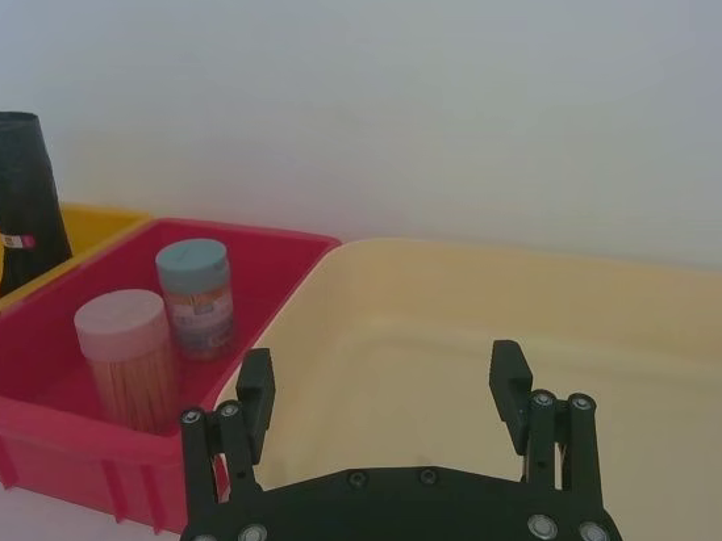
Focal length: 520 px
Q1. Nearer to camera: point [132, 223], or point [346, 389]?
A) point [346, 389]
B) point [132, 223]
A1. A

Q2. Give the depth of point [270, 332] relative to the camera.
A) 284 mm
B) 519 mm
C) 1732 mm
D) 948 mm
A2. A

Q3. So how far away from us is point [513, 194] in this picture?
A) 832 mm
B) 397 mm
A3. B

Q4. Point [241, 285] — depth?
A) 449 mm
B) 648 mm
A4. A

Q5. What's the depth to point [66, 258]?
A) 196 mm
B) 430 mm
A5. B

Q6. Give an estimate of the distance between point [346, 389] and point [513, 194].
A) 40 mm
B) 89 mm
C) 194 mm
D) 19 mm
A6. C

